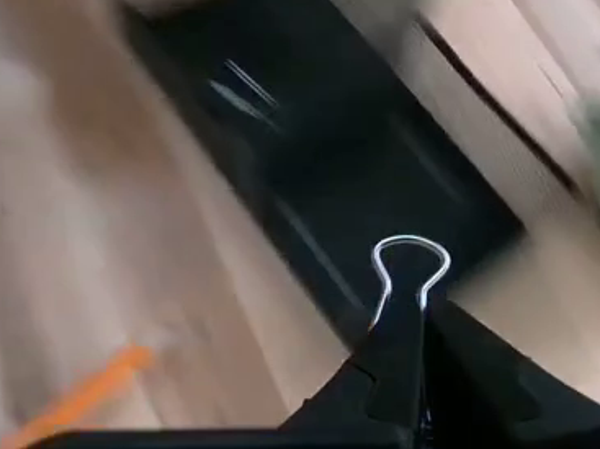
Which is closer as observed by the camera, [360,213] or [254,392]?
[254,392]

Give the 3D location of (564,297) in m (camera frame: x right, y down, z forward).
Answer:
(0.126, 0.035, 0.237)

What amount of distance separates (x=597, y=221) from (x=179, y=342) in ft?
0.688

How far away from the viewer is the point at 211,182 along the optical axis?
0.247 m

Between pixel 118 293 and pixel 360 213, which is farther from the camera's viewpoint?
pixel 360 213

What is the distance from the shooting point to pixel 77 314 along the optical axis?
218mm

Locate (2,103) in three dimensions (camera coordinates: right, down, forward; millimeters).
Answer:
(-130, -54, 254)

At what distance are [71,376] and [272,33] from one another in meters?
0.187

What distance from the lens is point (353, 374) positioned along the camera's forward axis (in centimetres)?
7.0

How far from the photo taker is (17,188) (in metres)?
0.238

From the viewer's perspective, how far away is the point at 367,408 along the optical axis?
0.200 ft

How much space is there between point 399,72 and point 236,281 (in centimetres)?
14.4

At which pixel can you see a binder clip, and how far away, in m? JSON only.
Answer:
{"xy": [407, 275], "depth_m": 0.234}

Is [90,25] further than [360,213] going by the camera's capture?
Yes

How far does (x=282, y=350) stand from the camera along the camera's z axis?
218mm

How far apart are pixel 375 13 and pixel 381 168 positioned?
0.103m

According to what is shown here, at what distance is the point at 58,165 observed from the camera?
244mm

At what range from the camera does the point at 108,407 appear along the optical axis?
20.4cm
